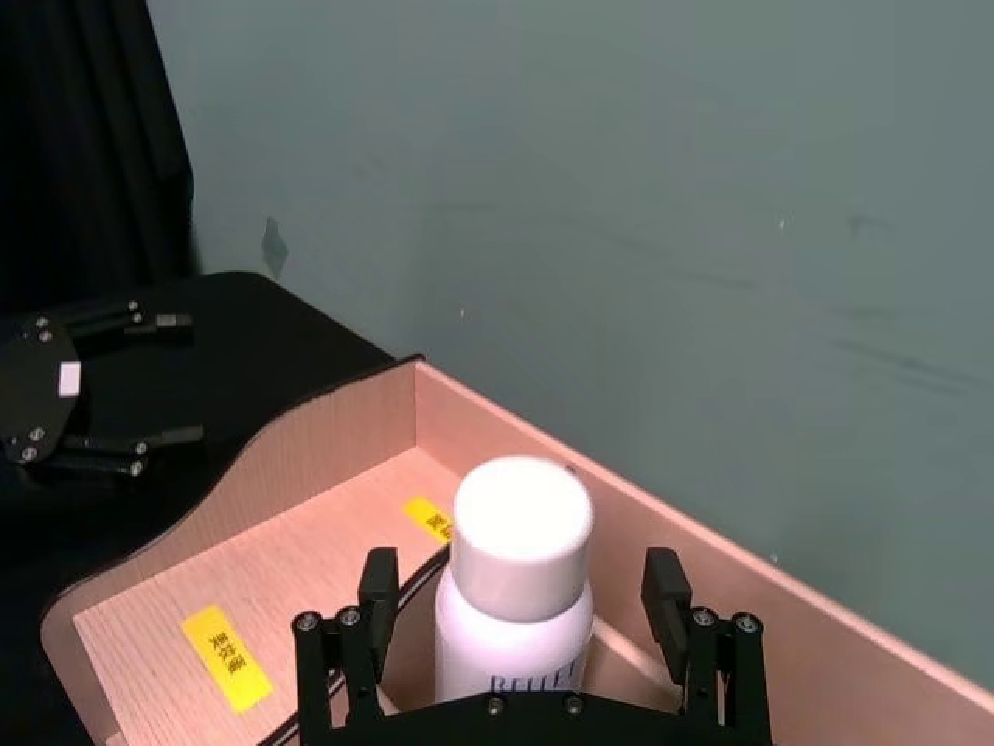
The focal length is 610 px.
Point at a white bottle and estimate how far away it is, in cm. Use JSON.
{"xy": [513, 599], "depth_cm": 14.3}
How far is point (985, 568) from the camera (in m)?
0.291
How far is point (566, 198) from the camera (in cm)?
39.8
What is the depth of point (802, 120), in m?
0.285
